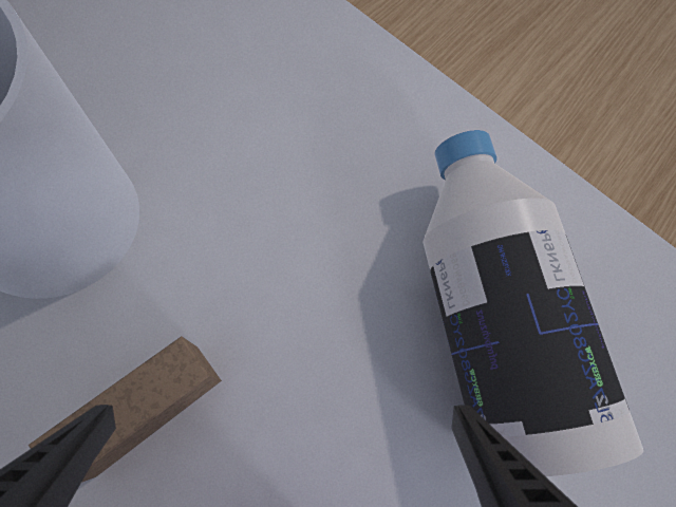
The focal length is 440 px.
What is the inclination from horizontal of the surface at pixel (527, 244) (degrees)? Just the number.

5

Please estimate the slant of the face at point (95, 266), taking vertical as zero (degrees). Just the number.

0

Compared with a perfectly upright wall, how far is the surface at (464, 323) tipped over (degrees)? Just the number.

21

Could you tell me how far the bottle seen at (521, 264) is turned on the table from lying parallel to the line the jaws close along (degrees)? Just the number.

80

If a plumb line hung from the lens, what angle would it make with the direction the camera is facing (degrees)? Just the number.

20

